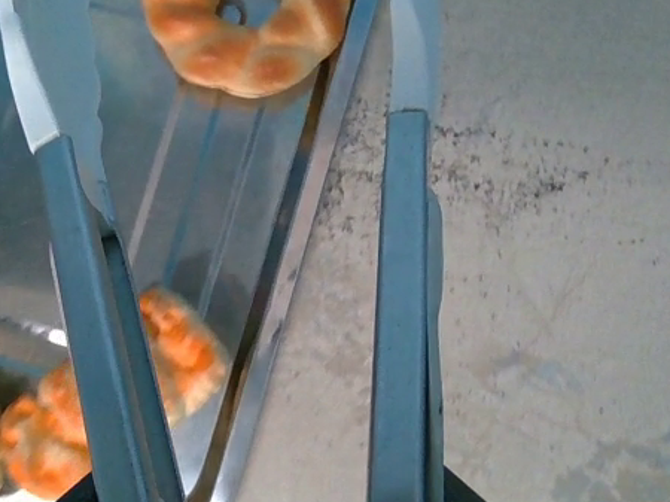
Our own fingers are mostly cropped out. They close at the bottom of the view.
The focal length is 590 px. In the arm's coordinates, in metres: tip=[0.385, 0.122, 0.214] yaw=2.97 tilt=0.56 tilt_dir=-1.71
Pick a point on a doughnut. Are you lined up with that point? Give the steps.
Doughnut: pixel (247, 8)
Spot straight below the gripper: (278, 389)
Error right in the picture: about -0.014 m
Error up in the picture: about 0.203 m
Picture right, in the arm's axes = (cos(yaw), sin(yaw)) = (cos(2.97), sin(2.97)) = (-0.985, 0.171)
Picture up, in the arm's axes = (-sin(yaw), cos(yaw)) = (-0.171, -0.985)
Move = error right * picture right + error up * picture up = -0.014 * (-0.985, 0.171) + 0.203 * (-0.171, -0.985) = (-0.021, -0.202) m
Goal = tip + move = (0.385, 0.122) + (-0.021, -0.202) = (0.364, -0.080) m
Length of the move = sqrt((-0.021)^2 + (-0.202)^2) = 0.203 m
Lined up (within 0.02 m)? 0.203 >= 0.02, so no
